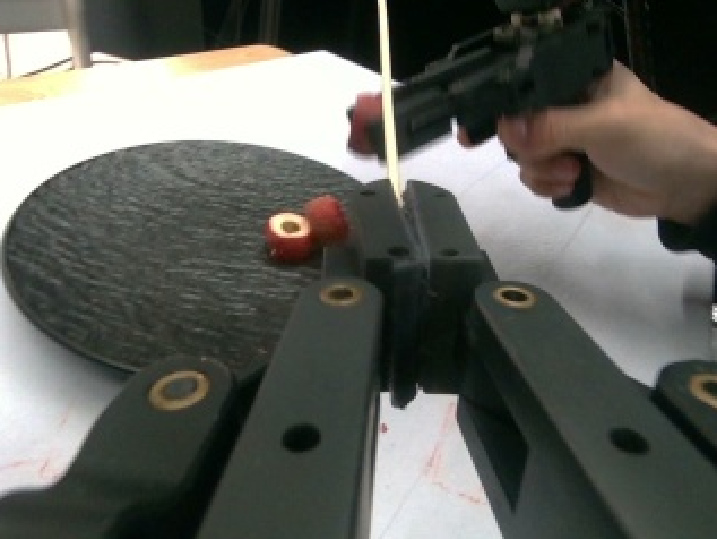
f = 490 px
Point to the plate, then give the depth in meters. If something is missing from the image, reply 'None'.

(145,245), 0.260 m

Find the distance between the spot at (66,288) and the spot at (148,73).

Around 0.342 m

